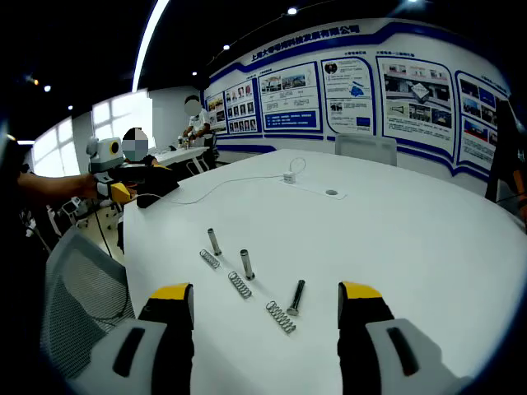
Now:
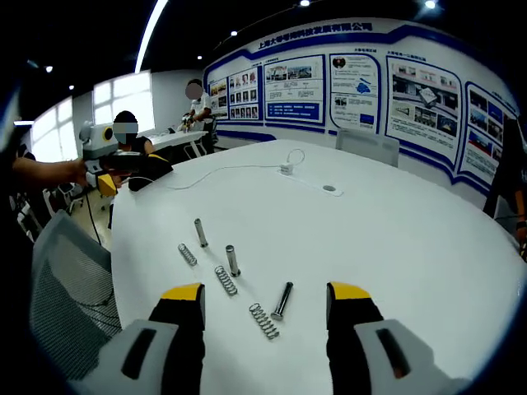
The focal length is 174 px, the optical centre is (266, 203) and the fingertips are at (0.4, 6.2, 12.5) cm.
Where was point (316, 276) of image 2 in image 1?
[326, 273]
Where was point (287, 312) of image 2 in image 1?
[302, 307]
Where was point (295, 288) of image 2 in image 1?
[307, 285]
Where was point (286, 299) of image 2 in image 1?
[299, 295]
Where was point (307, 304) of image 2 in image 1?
[319, 299]
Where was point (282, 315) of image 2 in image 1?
[298, 310]
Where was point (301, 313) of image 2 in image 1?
[315, 308]
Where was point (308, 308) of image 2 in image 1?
[320, 303]
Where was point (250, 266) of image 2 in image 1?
[263, 268]
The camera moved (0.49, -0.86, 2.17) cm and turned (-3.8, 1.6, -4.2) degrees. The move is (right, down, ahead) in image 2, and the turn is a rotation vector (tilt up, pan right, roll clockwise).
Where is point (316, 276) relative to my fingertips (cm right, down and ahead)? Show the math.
Match in image 1: (326, 273)
Lens distortion: too large to triangulate
Estimated depth ≈ 24.3 cm
Right of the camera ≈ 7.7 cm
Down from the camera ≈ 11.1 cm
Offset = (right, down, depth) − fingertips = (7.7, 11.1, 24.3) − (0.4, 6.2, 12.5) = (7.3, 4.9, 11.8) cm
Between the fingers? no
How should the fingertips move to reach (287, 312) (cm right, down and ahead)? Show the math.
Match in image 1: (302, 307)
Lens distortion: significant, but it mostly cancels in the depth
Corrected for the turn = (302, 307) rotated by (3.8, -1.6, 4.2) degrees = (289, 294)
Disparity in y = 294 − 312 = -18 px
Pixels from centre = 294 − 203 = 91 px
Depth = (focal length × move down − pixels from centre × move ahead) / disparity = (174 × (-0.86) − 91 × 2.17) / (-18) = (-149.64 − 197.47) / (-18) = -347.11 / (-18) = 19.3 cm
Right of the camera ≈ 2.8 cm
Down from the camera ≈ 14.1 cm
Offset = (right, down, depth) − fingertips = (2.8, 14.1, 19.3) − (0.4, 6.2, 12.5) = (2.4, 7.9, 6.8) cm
Between the fingers? no
